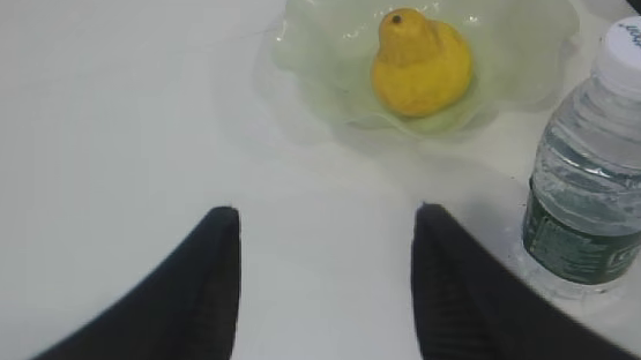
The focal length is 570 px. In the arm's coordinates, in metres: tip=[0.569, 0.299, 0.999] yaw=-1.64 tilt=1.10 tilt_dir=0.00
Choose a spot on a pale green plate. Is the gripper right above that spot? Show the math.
Pale green plate: pixel (326, 24)
Where the gripper would land: below the picture
Error right in the picture: about -0.022 m
Error up in the picture: about 0.311 m
Picture right, in the arm's axes = (cos(yaw), sin(yaw)) = (cos(-1.64), sin(-1.64)) = (-0.069, -0.998)
Picture up, in the arm's axes = (-sin(yaw), cos(yaw)) = (0.998, -0.069)
Move = error right * picture right + error up * picture up = -0.022 * (-0.069, -0.998) + 0.311 * (0.998, -0.069) = (0.312, 0.000) m
Target = tip + move = (0.569, 0.299) + (0.312, 0.000) = (0.881, 0.299) m
Distance to move = sqrt(0.312^2 + 0.000^2) = 0.312 m
Lined up (within 0.02 m)? 0.312 >= 0.02, so no
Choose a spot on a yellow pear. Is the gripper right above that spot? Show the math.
Yellow pear: pixel (420, 62)
Where the gripper would land: below the picture
Error right in the picture: about 0.048 m
Error up in the picture: about 0.223 m
Picture right, in the arm's axes = (cos(yaw), sin(yaw)) = (cos(-1.64), sin(-1.64)) = (-0.069, -0.998)
Picture up, in the arm's axes = (-sin(yaw), cos(yaw)) = (0.998, -0.069)
Move = error right * picture right + error up * picture up = 0.048 * (-0.069, -0.998) + 0.223 * (0.998, -0.069) = (0.219, -0.063) m
Target = tip + move = (0.569, 0.299) + (0.219, -0.063) = (0.788, 0.236) m
Distance to move = sqrt(0.219^2 + (-0.063)^2) = 0.228 m
Lined up (within 0.02 m)? 0.228 >= 0.02, so no
